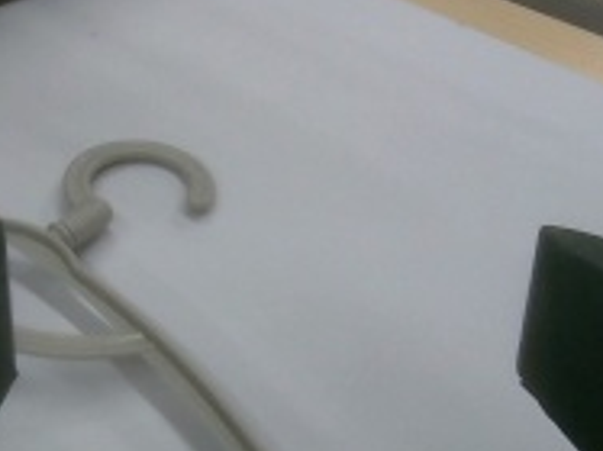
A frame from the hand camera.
What's the depth of pixel (43, 288) in this frame? Reply in plain English.
The image puts pixel (43, 288) at a depth of 0.25 m.
Estimate how far from the lens pixel (37, 194) is. Reply in plain English.
The scene depth at pixel (37, 194) is 0.29 m.
If I'm looking through this camera, how far away is pixel (307, 169)? Reply in plain English.
The camera is separated from pixel (307, 169) by 0.32 m.
Please compute the straight-line distance between pixel (37, 194) and pixel (601, 430). Reply in plain English.
Pixel (37, 194) and pixel (601, 430) are 0.25 m apart.
Is pixel (585, 278) less than 0.04 m from the camera? True or false?
False.
Is pixel (275, 104) nearer than 0.2 m to the camera or not? True or false?
False.
How far would I have to move to get from pixel (307, 169) to pixel (43, 288) in a straight line? Reply in plain English.
As the crow flies, pixel (307, 169) to pixel (43, 288) is 0.13 m.
Check whether pixel (601, 430) lies at a greater depth than pixel (137, 252). True or false?
False.
